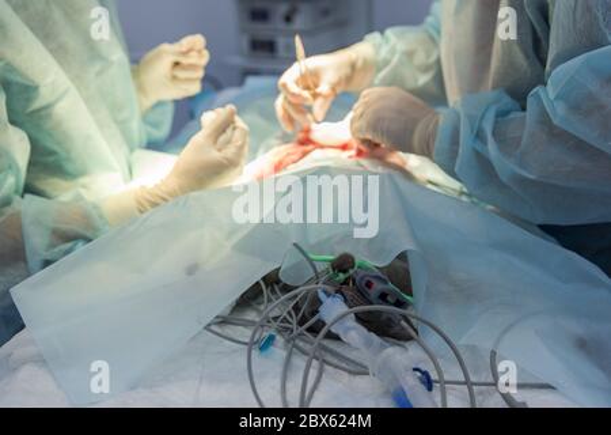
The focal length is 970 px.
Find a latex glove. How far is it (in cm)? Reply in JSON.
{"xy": [190, 167], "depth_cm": 120.1}
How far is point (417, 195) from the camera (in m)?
1.064
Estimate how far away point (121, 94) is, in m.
1.288
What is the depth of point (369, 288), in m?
0.981
